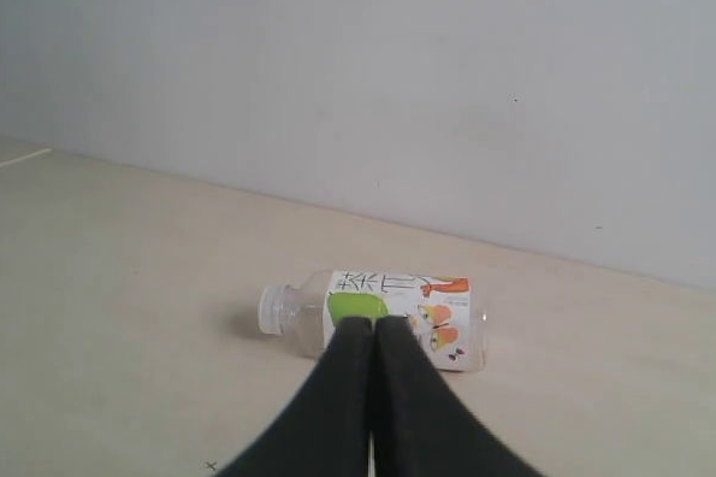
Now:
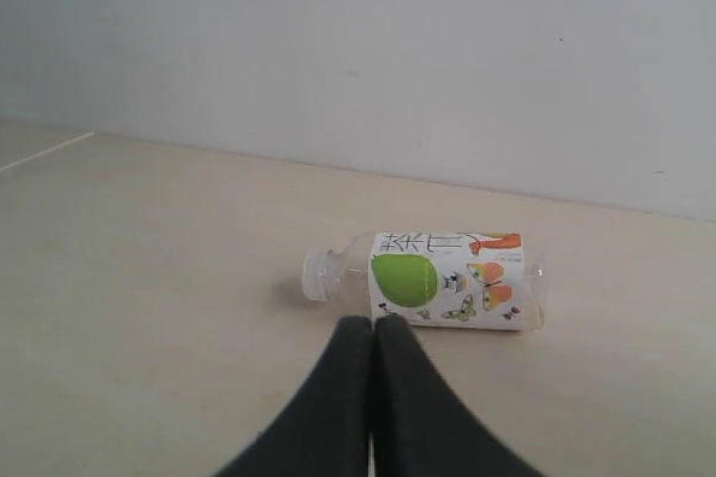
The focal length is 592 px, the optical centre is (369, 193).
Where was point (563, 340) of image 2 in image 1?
[503, 382]
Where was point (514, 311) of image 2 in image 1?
[458, 352]
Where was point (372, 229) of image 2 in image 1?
[328, 265]
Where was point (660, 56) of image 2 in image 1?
[601, 122]
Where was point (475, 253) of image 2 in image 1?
[426, 295]
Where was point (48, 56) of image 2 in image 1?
[11, 71]
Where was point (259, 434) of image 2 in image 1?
[207, 464]
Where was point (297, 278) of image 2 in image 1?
[253, 311]
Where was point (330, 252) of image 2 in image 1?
[287, 287]
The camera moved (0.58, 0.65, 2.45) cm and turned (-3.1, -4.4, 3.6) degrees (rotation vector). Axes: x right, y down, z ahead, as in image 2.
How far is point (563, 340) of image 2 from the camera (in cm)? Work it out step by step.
Match in image 1: (503, 382)
Lens distortion: small
Without the rotation = (503, 382) rotated by (3.1, 4.4, -3.6) degrees = (560, 341)
Parallax in x = 560 - 563 = -3 px, too small to triangulate
Depth ≈ 42.9 cm
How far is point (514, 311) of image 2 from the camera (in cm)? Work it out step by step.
Match in image 1: (458, 352)
Lens distortion: small
Without the rotation = (458, 352) rotated by (3.1, 4.4, -3.6) degrees = (513, 313)
Parallax in y = 313 - 311 = 2 px, too small to triangulate
Depth ≈ 42.1 cm
